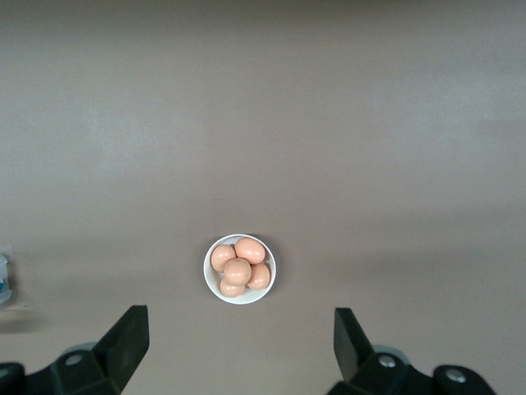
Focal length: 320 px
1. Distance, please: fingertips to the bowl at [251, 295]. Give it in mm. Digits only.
382
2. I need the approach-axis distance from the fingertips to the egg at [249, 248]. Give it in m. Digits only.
0.342
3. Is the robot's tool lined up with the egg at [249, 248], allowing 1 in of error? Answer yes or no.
no
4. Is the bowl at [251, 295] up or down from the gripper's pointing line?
down
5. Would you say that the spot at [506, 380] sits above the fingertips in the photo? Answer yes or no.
no
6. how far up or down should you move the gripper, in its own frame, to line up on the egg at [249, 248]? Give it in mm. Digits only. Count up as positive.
-60
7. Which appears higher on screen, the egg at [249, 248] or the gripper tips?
the egg at [249, 248]
